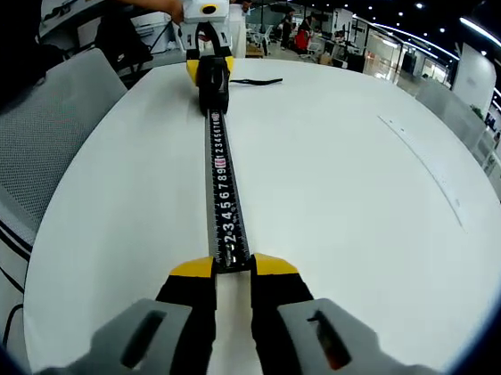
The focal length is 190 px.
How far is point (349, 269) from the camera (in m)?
0.118
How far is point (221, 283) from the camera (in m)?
0.116
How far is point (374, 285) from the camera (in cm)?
10.3
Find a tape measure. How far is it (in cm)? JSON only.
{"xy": [231, 252], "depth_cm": 11.8}
